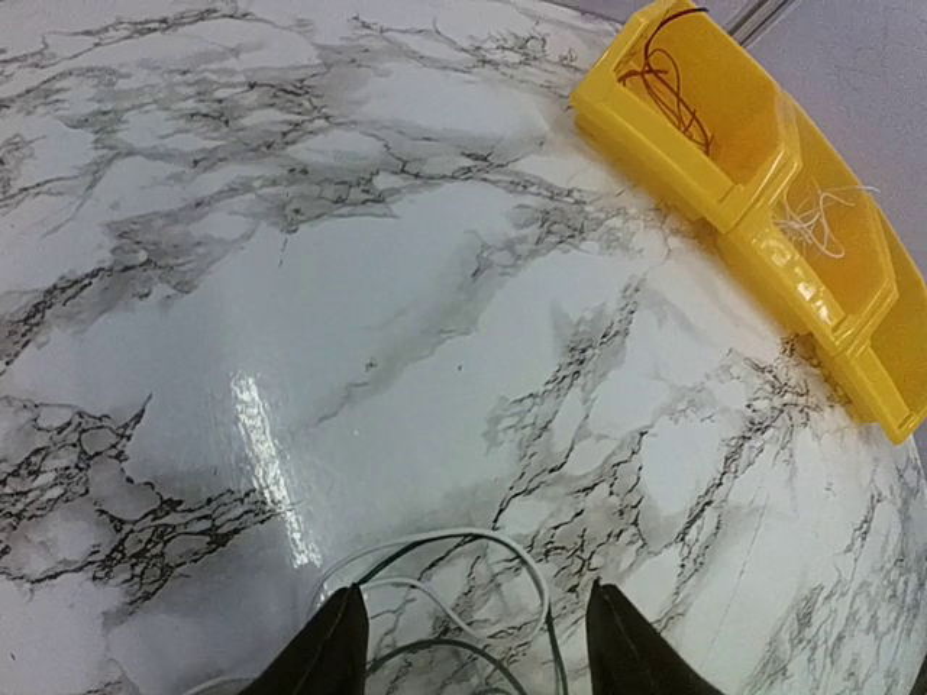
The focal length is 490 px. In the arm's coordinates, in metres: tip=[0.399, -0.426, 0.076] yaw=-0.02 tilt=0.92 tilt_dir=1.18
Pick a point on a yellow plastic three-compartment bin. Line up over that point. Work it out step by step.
Yellow plastic three-compartment bin: pixel (858, 297)
Where the gripper would land: (398, 592)
Gap right in the picture: about 0.289 m
Gap up in the picture: about 0.150 m
Picture right, in the arm's axes = (cos(yaw), sin(yaw)) = (cos(-0.02), sin(-0.02)) = (1.000, -0.020)
Picture up, in the arm's axes = (-sin(yaw), cos(yaw)) = (0.020, 1.000)
Move = gap right * picture right + gap up * picture up = 0.289 * (1.000, -0.020) + 0.150 * (0.020, 1.000) = (0.292, 0.144) m
Target = tip + move = (0.399, -0.426) + (0.292, 0.144) = (0.691, -0.282) m
Length of the move = sqrt(0.292^2 + 0.144^2) = 0.326 m
Lined up before the move (within 0.02 m)? 0.326 >= 0.02, so no
